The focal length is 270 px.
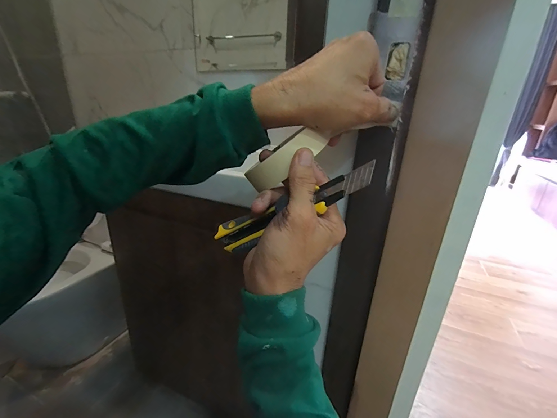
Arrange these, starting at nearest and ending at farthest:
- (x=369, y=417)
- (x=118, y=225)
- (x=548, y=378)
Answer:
(x=369, y=417) < (x=118, y=225) < (x=548, y=378)

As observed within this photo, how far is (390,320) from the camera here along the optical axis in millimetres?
348

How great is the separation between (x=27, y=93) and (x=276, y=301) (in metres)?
1.981

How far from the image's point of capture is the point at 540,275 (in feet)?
5.713

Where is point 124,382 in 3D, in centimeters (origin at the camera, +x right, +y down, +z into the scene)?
(-56.8, 63.8, 97.3)

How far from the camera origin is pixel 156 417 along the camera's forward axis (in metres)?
0.901

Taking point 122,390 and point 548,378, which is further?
point 548,378

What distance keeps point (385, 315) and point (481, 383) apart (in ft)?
3.647

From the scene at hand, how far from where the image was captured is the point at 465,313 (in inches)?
56.38

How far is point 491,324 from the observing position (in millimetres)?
1360

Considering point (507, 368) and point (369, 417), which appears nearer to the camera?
point (369, 417)

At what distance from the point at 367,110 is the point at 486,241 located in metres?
2.325

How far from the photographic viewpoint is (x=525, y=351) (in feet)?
4.025

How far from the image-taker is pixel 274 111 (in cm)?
21.4

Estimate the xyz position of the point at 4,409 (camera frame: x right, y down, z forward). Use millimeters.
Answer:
(-919, 673, 875)

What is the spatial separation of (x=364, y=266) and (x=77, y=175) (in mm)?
340

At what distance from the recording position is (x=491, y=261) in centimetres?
187.2

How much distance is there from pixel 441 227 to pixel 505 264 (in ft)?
6.810

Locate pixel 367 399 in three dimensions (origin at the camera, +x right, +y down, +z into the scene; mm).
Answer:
(134, 288, 407)

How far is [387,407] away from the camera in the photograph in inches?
15.60

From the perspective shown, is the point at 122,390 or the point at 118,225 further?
the point at 122,390

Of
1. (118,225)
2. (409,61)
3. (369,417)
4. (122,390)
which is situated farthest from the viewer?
(122,390)
